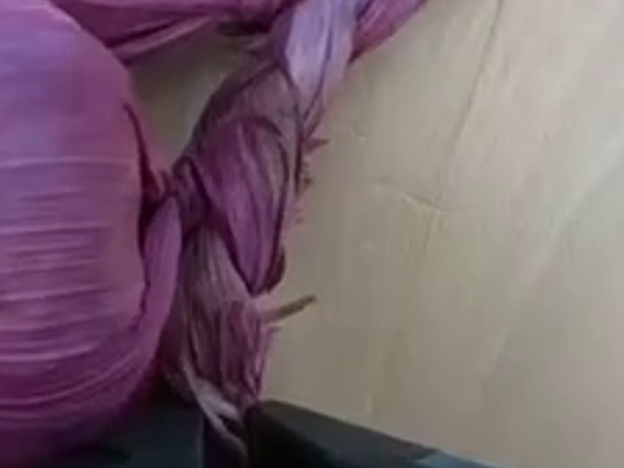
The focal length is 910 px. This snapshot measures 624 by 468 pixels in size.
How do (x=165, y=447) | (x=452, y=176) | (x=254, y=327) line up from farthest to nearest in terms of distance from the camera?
(x=452, y=176) → (x=254, y=327) → (x=165, y=447)

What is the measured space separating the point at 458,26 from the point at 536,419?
5.4 cm

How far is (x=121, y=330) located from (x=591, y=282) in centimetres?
7.4

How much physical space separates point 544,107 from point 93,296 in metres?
0.074

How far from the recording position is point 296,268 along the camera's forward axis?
12.5cm

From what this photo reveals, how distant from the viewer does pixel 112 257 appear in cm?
7.9

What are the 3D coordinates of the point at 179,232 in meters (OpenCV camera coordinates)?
(-0.014, 0.000, 0.095)

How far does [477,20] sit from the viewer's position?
0.412 ft

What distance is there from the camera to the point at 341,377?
5.01 inches

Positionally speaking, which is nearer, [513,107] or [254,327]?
[254,327]

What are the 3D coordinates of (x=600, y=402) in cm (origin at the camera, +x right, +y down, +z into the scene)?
(3.8, 2.3, 13.2)

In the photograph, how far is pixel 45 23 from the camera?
77 millimetres

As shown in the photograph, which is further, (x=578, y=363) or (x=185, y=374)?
(x=578, y=363)

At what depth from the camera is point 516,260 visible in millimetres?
129

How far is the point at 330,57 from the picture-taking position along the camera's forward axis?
10.6 centimetres

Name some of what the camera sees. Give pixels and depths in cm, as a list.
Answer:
- plaited purple stem (224, 349): 9.9 cm

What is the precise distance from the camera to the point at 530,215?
12.8cm

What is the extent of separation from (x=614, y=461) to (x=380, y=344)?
0.119ft
